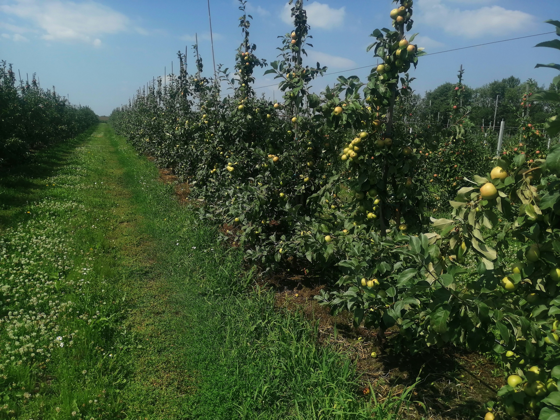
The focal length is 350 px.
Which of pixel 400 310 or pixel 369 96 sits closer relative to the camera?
pixel 400 310

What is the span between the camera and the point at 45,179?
9.26 meters

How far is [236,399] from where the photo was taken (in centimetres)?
240

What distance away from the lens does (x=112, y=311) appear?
357cm

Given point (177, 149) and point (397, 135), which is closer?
point (397, 135)

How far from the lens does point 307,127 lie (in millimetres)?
4289

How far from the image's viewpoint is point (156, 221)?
6.27 meters

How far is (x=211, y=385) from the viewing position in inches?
99.5

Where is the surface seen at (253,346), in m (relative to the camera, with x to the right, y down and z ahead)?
(-0.21, 1.10, 2.87)

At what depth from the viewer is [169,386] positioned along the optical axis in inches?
105

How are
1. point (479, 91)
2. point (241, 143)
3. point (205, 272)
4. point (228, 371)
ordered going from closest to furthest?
point (228, 371), point (205, 272), point (241, 143), point (479, 91)

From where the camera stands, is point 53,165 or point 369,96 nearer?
point 369,96

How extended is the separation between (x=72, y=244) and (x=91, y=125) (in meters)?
48.2

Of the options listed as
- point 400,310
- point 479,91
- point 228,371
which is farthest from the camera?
point 479,91

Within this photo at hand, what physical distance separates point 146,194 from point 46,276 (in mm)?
4329

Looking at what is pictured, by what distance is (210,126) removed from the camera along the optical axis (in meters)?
6.35

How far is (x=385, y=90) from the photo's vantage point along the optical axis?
269 cm

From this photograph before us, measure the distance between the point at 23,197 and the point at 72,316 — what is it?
5.26 meters

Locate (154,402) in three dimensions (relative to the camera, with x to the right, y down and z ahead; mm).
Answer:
(-903, 1383, 2543)

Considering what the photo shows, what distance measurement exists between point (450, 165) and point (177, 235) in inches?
230

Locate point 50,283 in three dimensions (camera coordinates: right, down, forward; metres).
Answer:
(-2.55, 0.81, 3.94)

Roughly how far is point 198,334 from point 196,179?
4.41 metres

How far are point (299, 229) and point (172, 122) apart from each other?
8570 mm
